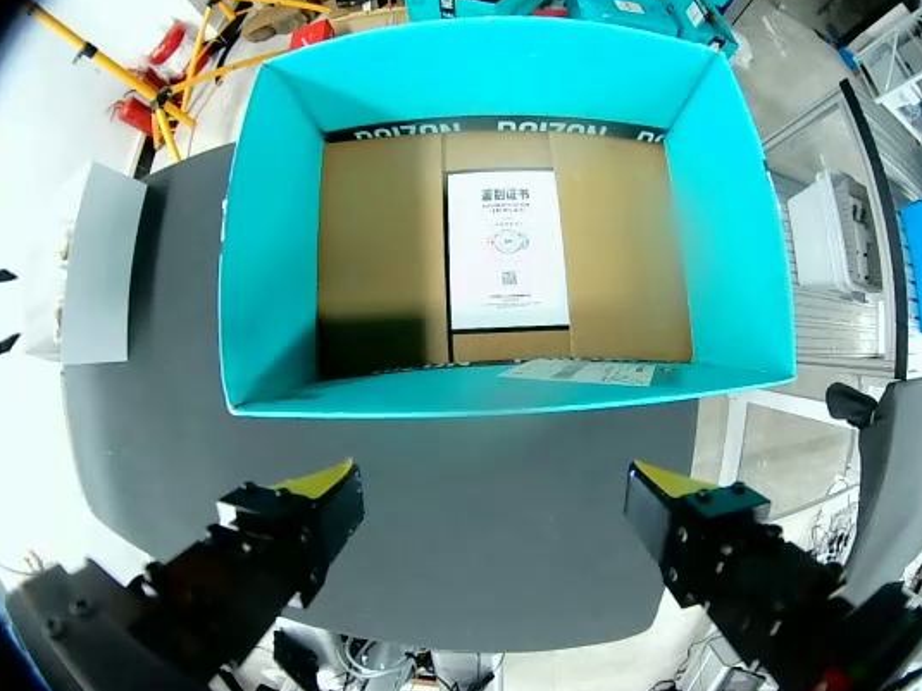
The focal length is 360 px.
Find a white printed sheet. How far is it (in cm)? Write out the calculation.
Pixel: (502, 245)
Edges: (447, 253), (562, 249)
Size in pixels = √((562 - 447)² + (253 - 249)²) = 115 px
Physical size ≈ 11.3 cm
Depth = focal length · physical size / size in pixels = 360 · 11.3 / 115 = 35.4 cm
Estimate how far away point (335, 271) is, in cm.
34.1
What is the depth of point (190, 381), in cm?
34.7
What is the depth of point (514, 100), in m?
0.291
